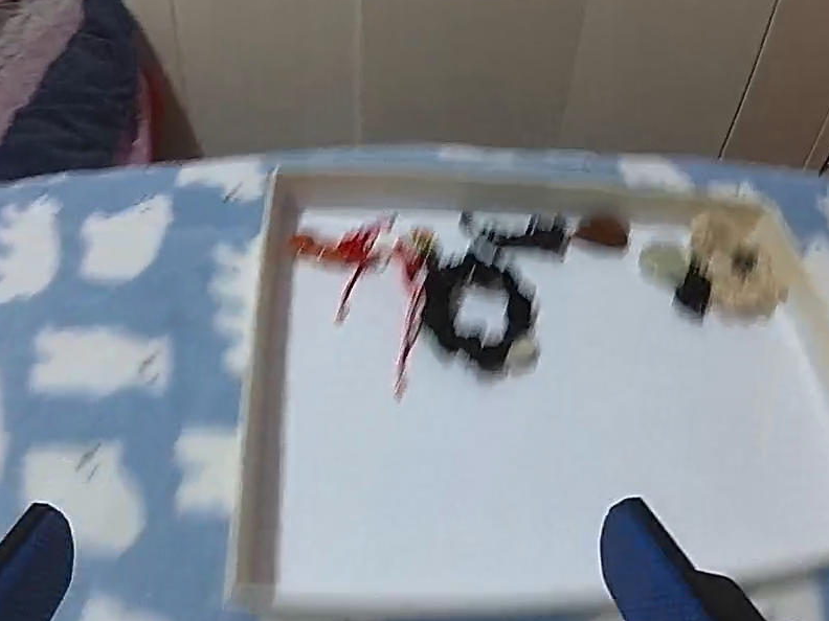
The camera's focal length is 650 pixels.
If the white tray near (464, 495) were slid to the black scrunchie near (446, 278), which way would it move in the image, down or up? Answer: up
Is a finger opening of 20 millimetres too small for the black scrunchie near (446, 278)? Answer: yes
